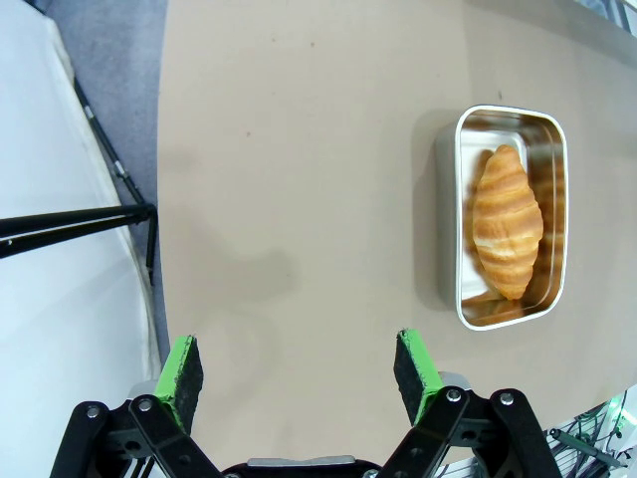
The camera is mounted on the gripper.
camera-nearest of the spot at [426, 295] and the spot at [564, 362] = The spot at [426, 295]
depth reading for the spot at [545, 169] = 0.30 metres
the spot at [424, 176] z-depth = 0.31 metres
